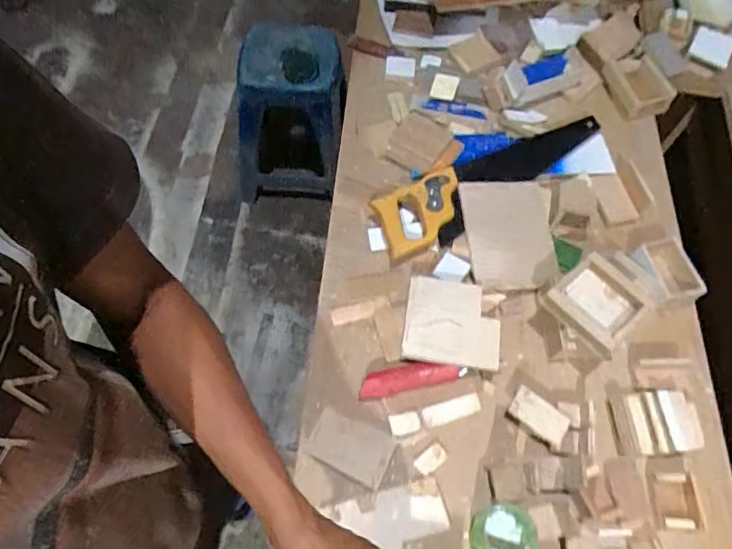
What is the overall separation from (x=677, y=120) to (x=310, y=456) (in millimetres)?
997

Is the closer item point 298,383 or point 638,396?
point 638,396

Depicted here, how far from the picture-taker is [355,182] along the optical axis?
2.661ft

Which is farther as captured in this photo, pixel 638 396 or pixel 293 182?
pixel 293 182

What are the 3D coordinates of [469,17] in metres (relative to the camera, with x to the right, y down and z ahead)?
(0.176, -0.437, 0.908)

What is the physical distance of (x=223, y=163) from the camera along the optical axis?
175.8 centimetres

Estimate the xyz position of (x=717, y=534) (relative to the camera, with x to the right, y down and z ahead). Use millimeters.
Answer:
(421, 310, 639)

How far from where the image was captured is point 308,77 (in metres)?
1.359

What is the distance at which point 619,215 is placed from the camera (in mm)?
792

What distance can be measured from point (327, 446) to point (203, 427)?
218mm

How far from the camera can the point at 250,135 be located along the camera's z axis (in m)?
1.746

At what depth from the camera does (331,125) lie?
56.09 inches

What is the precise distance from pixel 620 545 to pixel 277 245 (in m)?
1.220

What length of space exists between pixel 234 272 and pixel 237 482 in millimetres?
1179

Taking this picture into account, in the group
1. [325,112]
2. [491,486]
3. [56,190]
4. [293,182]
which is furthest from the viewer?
[293,182]

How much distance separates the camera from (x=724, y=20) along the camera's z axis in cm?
92.0

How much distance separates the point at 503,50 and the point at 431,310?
1.664 ft

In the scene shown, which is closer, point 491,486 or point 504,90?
point 491,486

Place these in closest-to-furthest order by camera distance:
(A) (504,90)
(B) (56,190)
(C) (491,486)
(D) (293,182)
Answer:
(B) (56,190)
(C) (491,486)
(A) (504,90)
(D) (293,182)

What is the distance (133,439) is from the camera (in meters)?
0.349

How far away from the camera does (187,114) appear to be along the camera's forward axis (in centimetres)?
185.6

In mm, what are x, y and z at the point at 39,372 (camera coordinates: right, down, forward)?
(-158, 47, 258)

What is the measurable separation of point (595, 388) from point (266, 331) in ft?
3.271
